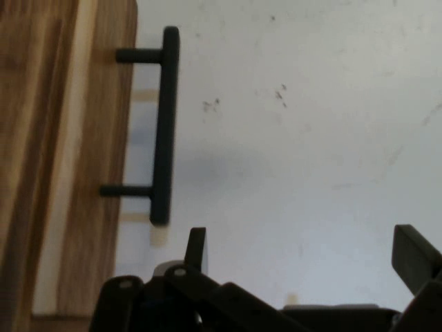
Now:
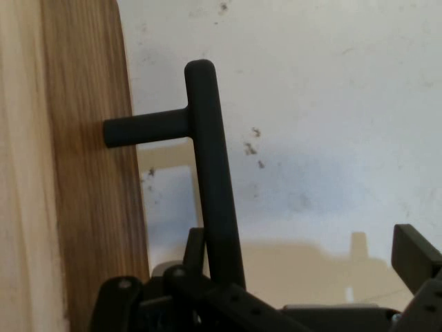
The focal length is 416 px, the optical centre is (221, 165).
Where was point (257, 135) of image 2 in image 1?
[285, 89]
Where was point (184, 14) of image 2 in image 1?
[251, 19]
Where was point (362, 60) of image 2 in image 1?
[352, 57]
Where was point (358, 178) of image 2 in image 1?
[342, 119]
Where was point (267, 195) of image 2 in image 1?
[286, 122]
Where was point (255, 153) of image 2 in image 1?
[282, 98]
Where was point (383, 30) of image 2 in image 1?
[366, 42]
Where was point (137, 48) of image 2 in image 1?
[220, 34]
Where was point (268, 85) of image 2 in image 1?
[295, 63]
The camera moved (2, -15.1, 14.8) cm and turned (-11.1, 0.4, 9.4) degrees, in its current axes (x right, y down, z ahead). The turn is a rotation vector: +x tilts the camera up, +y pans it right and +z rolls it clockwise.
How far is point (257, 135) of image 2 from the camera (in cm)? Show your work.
Same point in image 1: (285, 89)
Lens distortion: small
Corrected for the turn = (285, 89) rotated by (11.1, -0.4, -9.4) degrees = (265, -8)
Parallax in y = -8 - 135 = -143 px
Pixels from centre = -8 - 165 = -173 px
Depth = (focal length · move down - pixels from centre · move ahead) / parallax = (416 · (-15.1) - (-173) · 14.8) / (-143) = (-6281.6 - (-2560.4)) / (-143) = -3721.2 / (-143) = 26.0 cm
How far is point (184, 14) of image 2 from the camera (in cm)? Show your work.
Same point in image 1: (251, 19)
Lens distortion: small
Corrected for the turn = (251, 19) rotated by (11.1, -0.4, -9.4) degrees = (217, -82)
Parallax in y = -82 - 14 = -96 px
Pixels from centre = -82 - 165 = -247 px
Depth = (focal length · move down - pixels from centre · move ahead) / parallax = (416 · (-15.1) - (-247) · 14.8) / (-96) = (-6281.6 - (-3655.6)) / (-96) = -2626 / (-96) = 27.4 cm
